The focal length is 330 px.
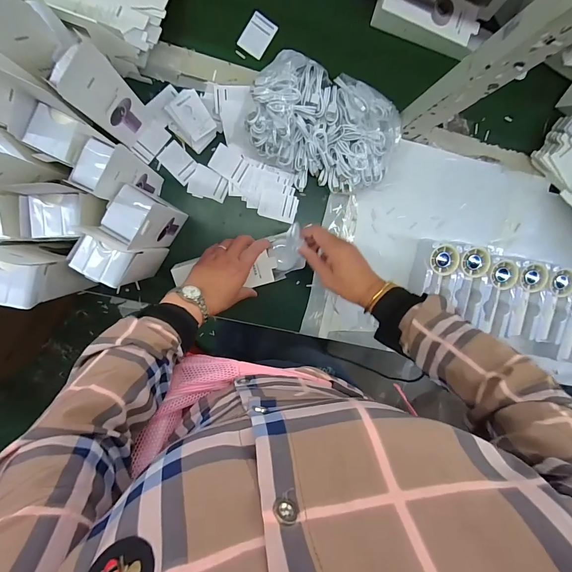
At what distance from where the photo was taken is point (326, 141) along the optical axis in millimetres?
571

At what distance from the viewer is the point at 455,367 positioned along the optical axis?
14.88 inches

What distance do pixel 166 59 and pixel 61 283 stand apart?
41.3cm

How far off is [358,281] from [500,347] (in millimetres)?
192

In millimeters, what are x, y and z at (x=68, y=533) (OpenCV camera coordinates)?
(-135, 154, 208)

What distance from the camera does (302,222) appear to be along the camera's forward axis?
63.8 centimetres

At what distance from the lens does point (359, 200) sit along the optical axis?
0.639 metres

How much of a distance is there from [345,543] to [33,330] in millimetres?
1296

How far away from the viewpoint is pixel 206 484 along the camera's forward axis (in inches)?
7.13

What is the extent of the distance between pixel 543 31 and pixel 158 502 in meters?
0.502

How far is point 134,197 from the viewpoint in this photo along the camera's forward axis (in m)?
0.429

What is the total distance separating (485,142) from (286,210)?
1.395 ft

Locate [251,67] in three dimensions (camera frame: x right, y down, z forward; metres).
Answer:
(-0.062, -0.394, 0.602)

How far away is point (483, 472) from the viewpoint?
0.184 m

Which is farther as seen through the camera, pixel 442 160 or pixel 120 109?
pixel 442 160

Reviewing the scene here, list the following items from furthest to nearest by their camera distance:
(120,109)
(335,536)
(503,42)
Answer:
(120,109), (503,42), (335,536)

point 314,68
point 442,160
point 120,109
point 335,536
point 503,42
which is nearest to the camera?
point 335,536

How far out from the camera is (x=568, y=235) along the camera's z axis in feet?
2.223

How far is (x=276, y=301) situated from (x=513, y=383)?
430 millimetres

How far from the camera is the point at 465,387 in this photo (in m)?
0.373

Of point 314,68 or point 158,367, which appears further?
point 314,68

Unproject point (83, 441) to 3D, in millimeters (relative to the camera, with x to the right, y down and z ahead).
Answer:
(-166, 127, 274)
